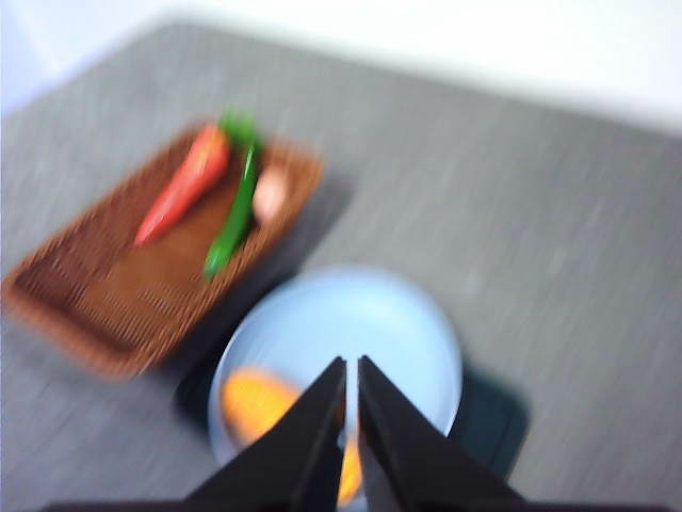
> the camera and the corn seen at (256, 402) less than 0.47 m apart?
Yes.
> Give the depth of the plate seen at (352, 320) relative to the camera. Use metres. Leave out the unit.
0.457
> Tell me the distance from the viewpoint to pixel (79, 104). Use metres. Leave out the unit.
0.785
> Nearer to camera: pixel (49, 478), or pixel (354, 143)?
pixel (49, 478)
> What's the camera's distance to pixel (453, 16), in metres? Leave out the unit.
0.676
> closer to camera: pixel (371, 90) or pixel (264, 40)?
pixel (371, 90)
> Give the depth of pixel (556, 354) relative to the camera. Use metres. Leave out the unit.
0.423
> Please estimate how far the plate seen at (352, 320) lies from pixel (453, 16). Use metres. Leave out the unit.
0.475
